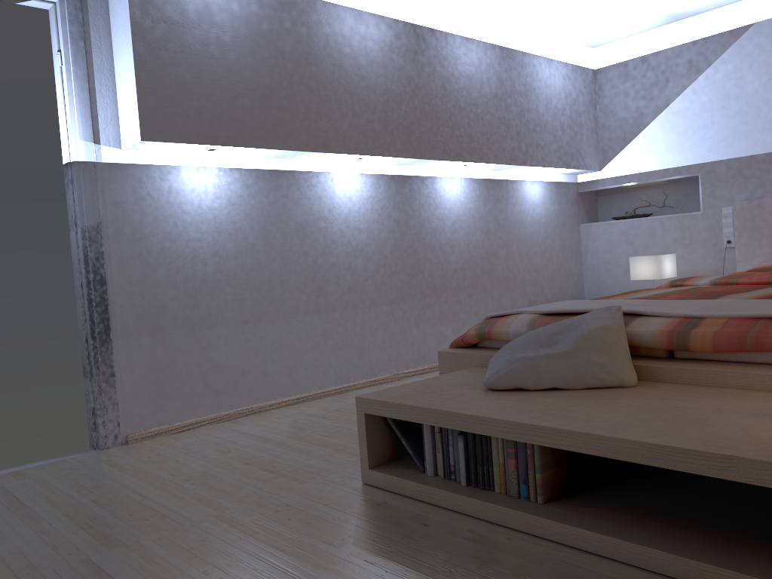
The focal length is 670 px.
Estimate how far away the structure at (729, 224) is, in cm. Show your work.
Edges: (726, 207), (729, 247)
Physical span: about 29.3 cm
Span in pixels = sqrt((729 - 726)^2 + (247 - 207)^2) = 40 px
Depth = focal length * physical span / span in pixels = 670 * 29.3 / 40 = 490.8 cm
